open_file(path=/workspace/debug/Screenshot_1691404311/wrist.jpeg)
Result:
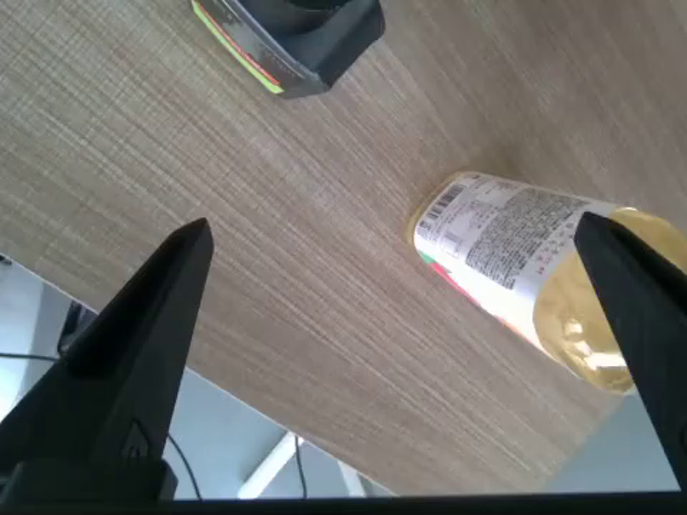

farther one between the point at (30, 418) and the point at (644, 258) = The point at (644, 258).
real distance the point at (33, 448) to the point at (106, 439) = 0.9 centimetres.
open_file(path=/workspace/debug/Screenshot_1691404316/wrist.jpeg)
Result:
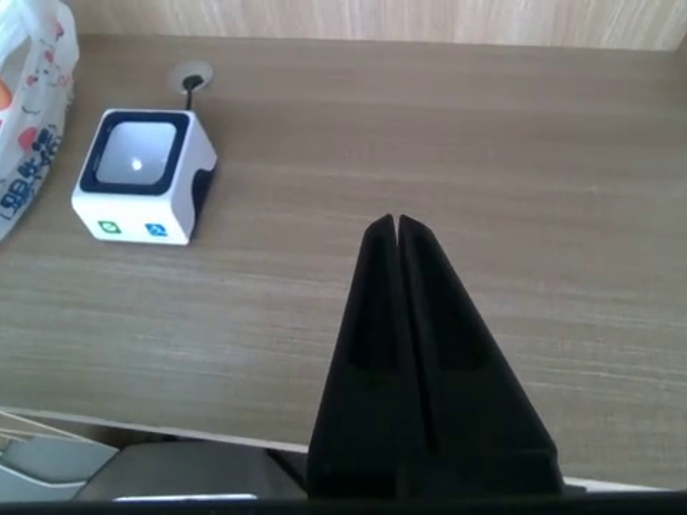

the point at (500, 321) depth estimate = 34.2 centimetres.
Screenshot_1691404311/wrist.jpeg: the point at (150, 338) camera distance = 8.4 centimetres.
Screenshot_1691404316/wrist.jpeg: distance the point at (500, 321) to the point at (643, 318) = 11.2 centimetres.
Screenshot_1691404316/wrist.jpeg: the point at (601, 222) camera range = 38.7 centimetres.
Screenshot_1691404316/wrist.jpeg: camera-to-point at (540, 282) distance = 35.8 centimetres.
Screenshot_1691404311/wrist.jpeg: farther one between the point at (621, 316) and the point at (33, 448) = The point at (621, 316).
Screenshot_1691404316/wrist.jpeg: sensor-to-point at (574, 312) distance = 34.8 centimetres.
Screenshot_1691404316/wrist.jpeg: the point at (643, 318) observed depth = 34.7 centimetres.
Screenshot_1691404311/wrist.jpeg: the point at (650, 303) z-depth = 9.2 centimetres.
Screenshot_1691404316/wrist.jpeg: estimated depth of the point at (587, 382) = 32.3 centimetres.
